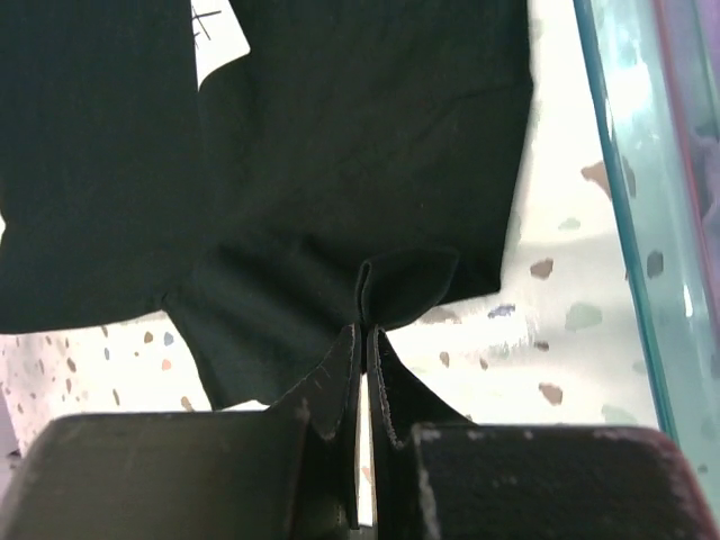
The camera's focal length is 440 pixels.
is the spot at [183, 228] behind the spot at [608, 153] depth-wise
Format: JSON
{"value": true}
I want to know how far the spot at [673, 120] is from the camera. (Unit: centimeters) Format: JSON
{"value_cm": 15.0}
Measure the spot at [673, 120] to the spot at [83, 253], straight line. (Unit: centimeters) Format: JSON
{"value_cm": 43.7}
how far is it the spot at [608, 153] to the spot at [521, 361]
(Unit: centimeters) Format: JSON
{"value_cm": 9.3}
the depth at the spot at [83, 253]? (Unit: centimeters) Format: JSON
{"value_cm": 39.4}
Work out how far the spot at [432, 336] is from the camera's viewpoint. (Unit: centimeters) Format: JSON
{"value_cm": 22.2}
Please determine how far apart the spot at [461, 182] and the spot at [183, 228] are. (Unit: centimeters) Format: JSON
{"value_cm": 20.9}
